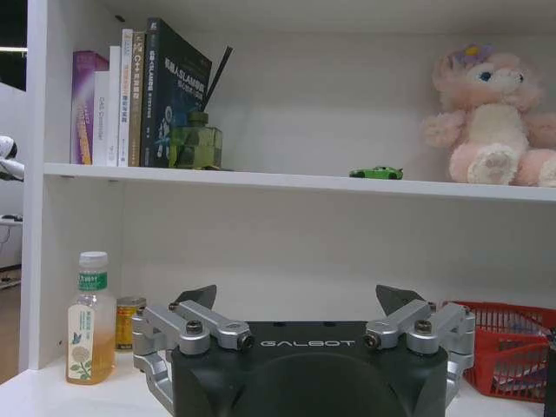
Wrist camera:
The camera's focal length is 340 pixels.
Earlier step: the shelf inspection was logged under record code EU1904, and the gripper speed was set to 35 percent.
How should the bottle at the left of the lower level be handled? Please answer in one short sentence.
Grip it gently around the middle and keep it upright, as it contains liquid.

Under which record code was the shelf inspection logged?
EU1904

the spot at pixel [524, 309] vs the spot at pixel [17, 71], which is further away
The spot at pixel [17, 71]

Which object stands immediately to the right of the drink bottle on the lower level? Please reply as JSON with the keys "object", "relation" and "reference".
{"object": "small jar", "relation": "next to", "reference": "drink bottle"}

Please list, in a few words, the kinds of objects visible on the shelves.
Books, glass bottle, toy car, plush toy, drink bottle, jar, basket

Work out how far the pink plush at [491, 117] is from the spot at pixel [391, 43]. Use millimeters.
Roughly 266 millimeters

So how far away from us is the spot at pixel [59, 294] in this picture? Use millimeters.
Roughly 601 millimeters

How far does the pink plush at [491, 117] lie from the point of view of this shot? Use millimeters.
Roughly 582 millimeters

